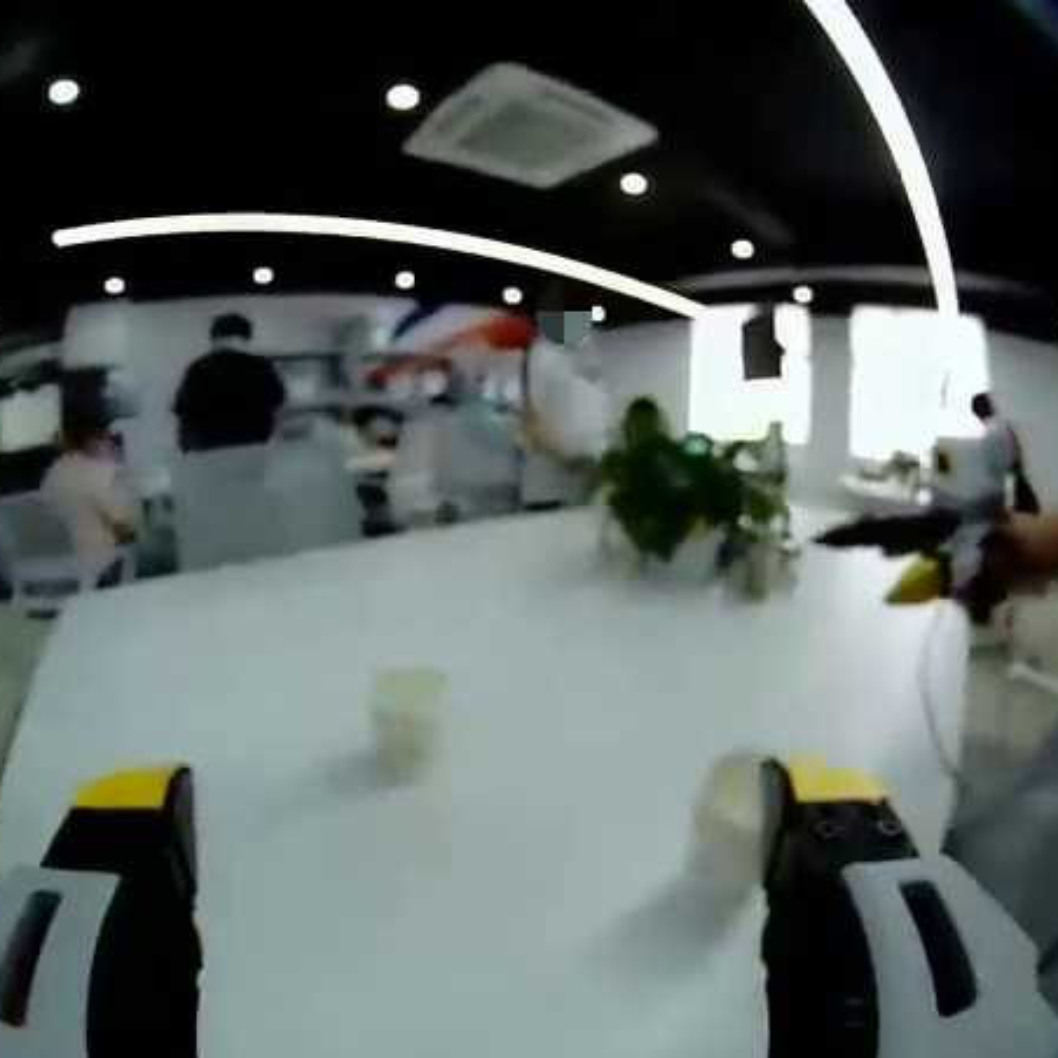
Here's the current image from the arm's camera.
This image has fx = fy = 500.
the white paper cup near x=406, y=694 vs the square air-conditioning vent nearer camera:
the white paper cup
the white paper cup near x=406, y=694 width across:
2.2 inches
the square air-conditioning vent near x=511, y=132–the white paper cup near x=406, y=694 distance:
99.0 inches
